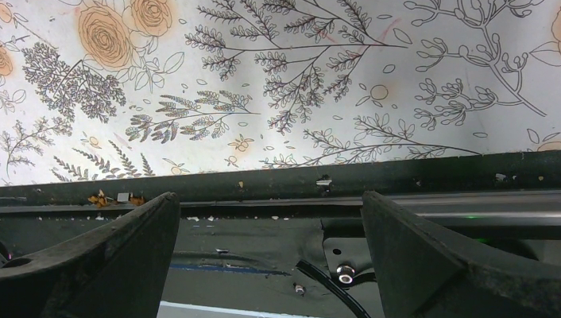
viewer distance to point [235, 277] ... 31 centimeters.
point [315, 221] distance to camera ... 25 centimeters.
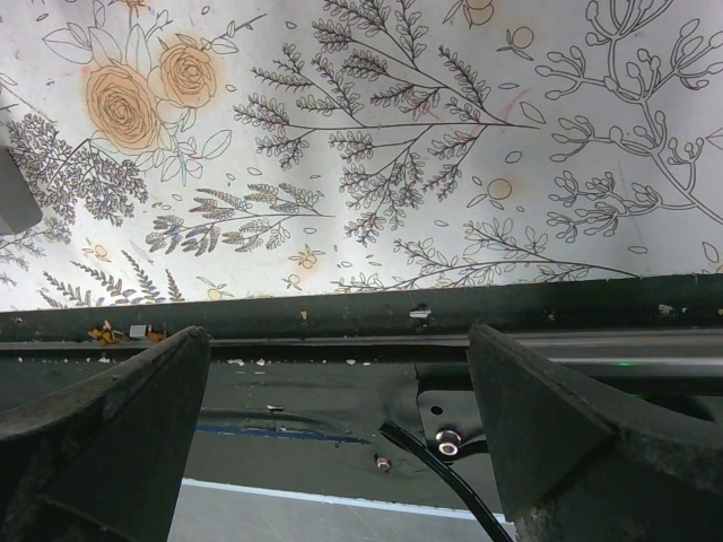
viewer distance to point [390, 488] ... 31 centimeters.
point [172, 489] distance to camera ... 12 centimeters.
